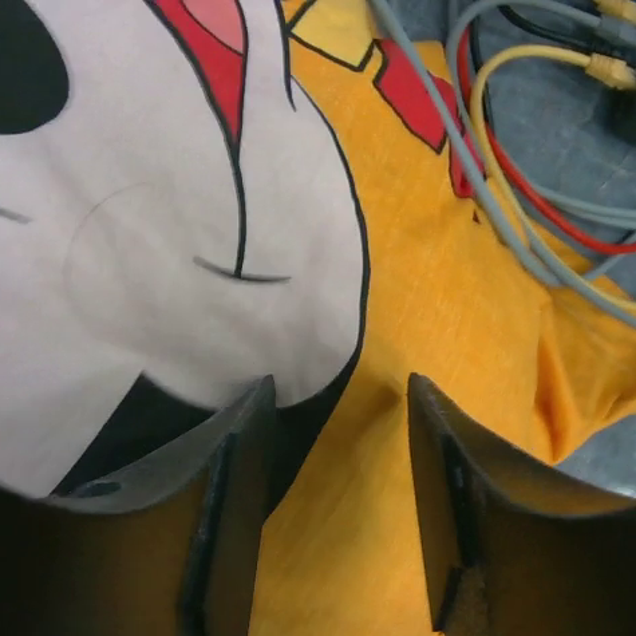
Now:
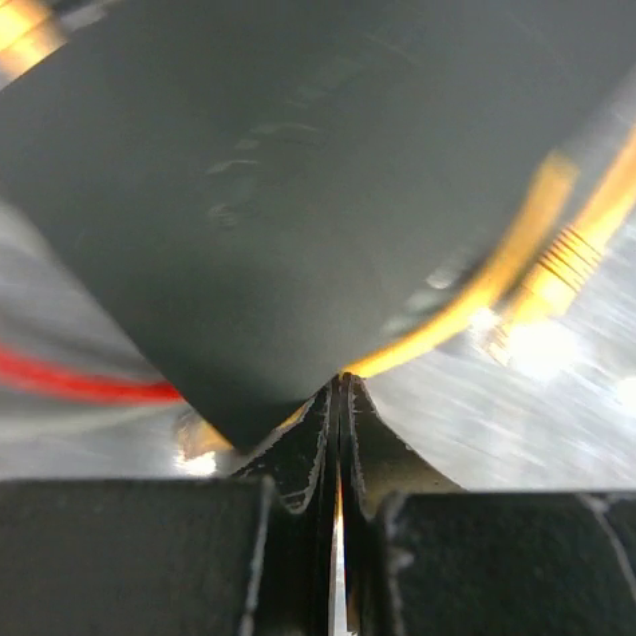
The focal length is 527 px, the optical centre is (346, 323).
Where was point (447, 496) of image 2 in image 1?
on the gripper
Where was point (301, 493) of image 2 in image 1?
on the gripper
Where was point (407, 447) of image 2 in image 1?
on the gripper
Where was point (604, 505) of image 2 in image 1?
on the gripper
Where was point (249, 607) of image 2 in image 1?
on the gripper
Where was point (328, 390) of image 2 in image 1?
on the gripper
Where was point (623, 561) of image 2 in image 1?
on the gripper
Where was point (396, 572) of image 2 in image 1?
on the gripper
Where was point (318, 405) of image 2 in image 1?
on the gripper
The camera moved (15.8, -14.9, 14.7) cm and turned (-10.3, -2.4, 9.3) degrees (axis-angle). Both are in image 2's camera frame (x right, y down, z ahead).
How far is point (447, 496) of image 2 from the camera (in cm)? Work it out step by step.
Match in image 1: it moves with the camera, so can't triangulate
Estimated depth ≈ 3.4 cm
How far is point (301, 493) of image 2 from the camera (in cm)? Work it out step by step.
Match in image 1: it moves with the camera, so can't triangulate
Estimated depth ≈ 7.3 cm
